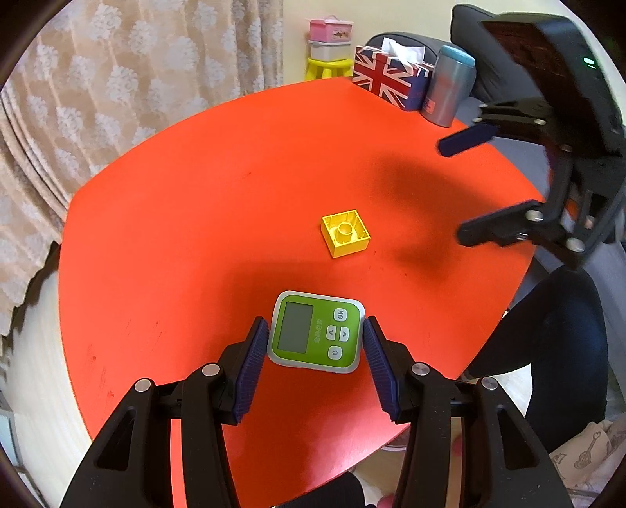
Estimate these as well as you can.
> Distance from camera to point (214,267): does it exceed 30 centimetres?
No
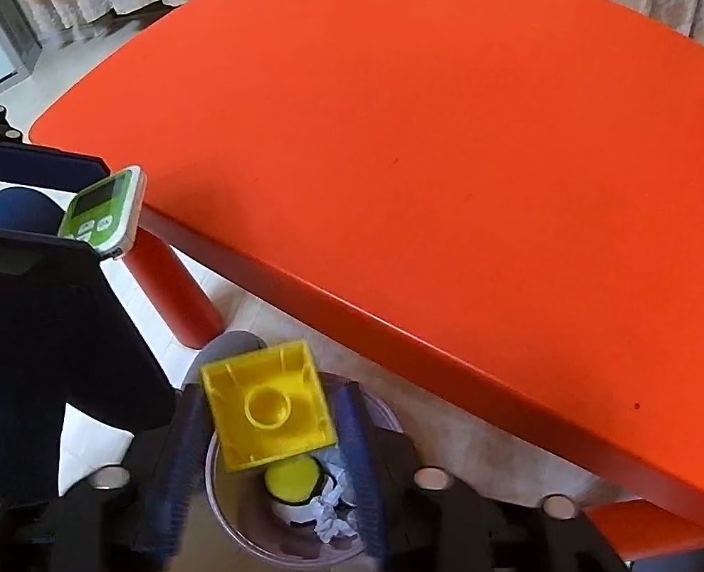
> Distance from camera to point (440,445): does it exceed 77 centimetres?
No
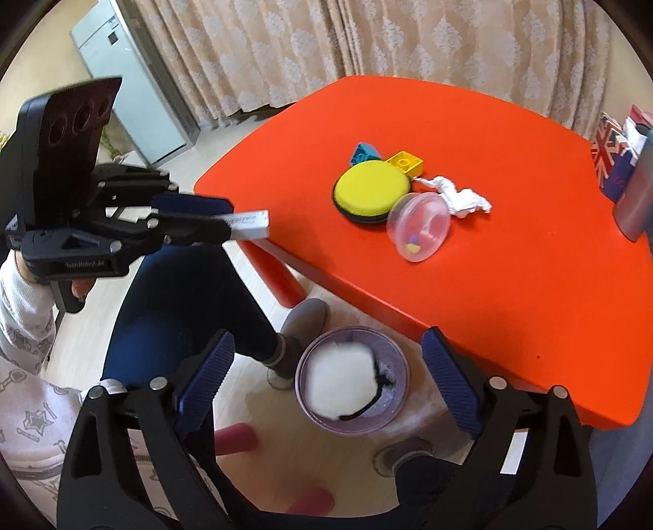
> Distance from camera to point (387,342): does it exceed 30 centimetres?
Yes
